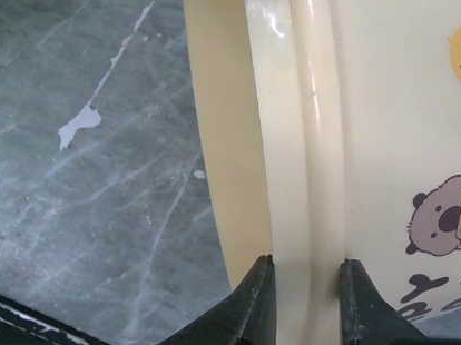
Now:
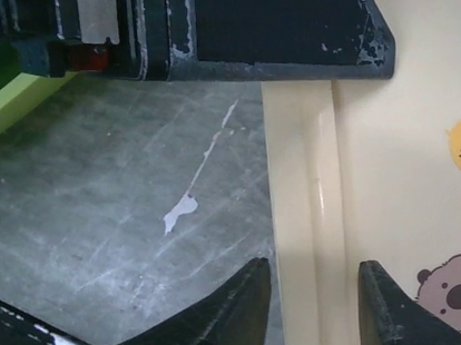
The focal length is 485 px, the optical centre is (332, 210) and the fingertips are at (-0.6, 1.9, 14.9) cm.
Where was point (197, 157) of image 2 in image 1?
[102, 63]
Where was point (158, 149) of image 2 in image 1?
[54, 49]
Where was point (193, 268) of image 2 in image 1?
[93, 191]
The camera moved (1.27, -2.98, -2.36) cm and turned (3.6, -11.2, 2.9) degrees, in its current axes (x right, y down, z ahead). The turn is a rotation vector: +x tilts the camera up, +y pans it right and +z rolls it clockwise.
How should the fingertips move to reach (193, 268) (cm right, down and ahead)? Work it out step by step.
In image 1: (93, 191)
Lens distortion: small
Without the rotation = (93, 191) rotated by (-3.6, 11.2, -2.9) degrees = (202, 231)
Parallax in y = 231 - 268 = -37 px
Pixels from centre = 231 - 210 = 21 px
Depth = (focal length * move down - pixels from centre * move ahead) / parallax = (485 * (-2.98) - 21 * (-2.36)) / (-37) = (-1445.3 - (-49.56)) / (-37) = -1395.74 / (-37) = 37.7 cm
Right of the camera = (x - centre x) * depth / focal length = (193 - 332) * 37.7 / 485 = -10.8 cm
Down from the camera = (y - centre y) * depth / focal length = (268 - 210) * 37.7 / 485 = 4.5 cm
From the fingertips = (right, down, depth) - fingertips = (-10.8, 4.5, 37.7) - (-0.6, 1.9, 14.9) = (-10.2, 2.6, 22.8) cm
Between the fingers? no
